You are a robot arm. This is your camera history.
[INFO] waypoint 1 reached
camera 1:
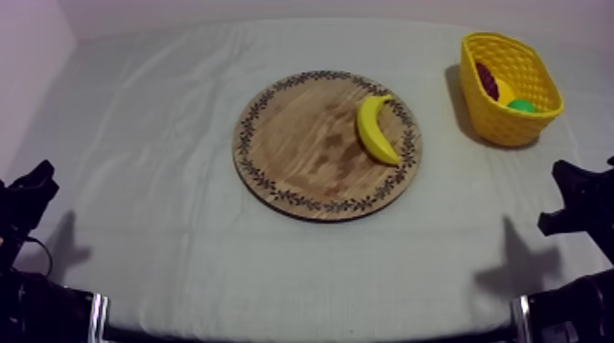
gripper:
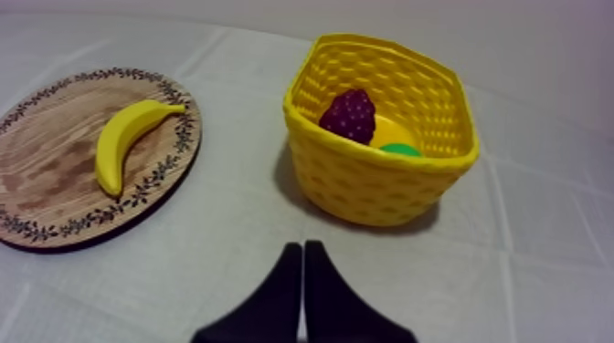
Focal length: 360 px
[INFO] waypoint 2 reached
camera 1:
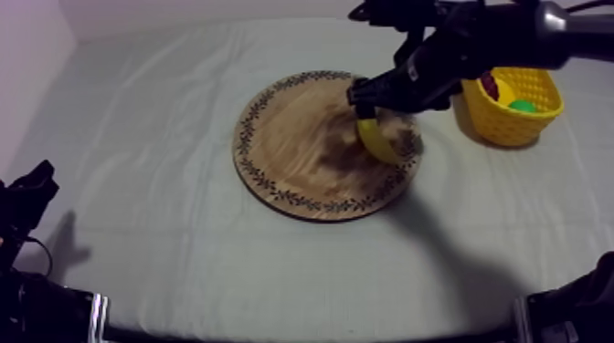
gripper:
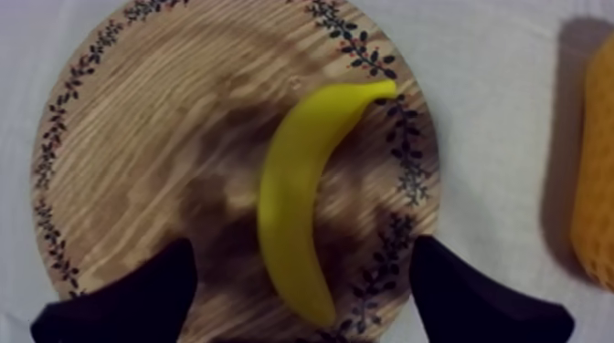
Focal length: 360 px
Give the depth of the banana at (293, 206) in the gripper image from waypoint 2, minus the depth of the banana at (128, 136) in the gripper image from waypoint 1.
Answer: -150mm.
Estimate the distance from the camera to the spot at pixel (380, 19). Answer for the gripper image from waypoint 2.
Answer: 227mm.
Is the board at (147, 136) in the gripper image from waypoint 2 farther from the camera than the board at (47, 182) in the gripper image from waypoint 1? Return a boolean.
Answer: False
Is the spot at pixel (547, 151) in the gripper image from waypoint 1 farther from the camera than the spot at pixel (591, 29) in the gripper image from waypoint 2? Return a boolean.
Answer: True
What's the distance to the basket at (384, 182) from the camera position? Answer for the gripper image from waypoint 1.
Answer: 276mm.
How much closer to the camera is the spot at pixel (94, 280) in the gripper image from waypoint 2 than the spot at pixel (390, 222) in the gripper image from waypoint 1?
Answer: 113mm.
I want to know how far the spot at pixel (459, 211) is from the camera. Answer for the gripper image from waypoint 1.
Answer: 372mm.
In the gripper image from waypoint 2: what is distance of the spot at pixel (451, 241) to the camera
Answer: 212mm.
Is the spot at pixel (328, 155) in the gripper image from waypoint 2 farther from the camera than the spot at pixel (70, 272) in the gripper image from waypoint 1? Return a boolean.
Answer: False
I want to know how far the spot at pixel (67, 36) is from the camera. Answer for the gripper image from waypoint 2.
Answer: 237mm.
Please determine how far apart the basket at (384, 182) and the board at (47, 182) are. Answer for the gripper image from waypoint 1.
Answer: 337mm.
